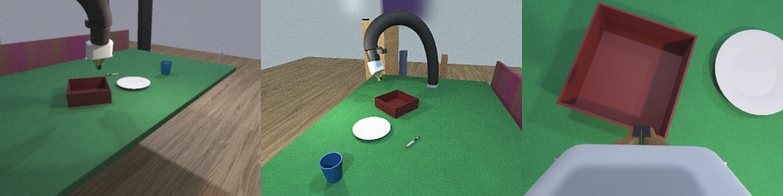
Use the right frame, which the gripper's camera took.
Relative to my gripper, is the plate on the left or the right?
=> Right.
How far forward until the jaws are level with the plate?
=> Approx. 18.6 centimeters.
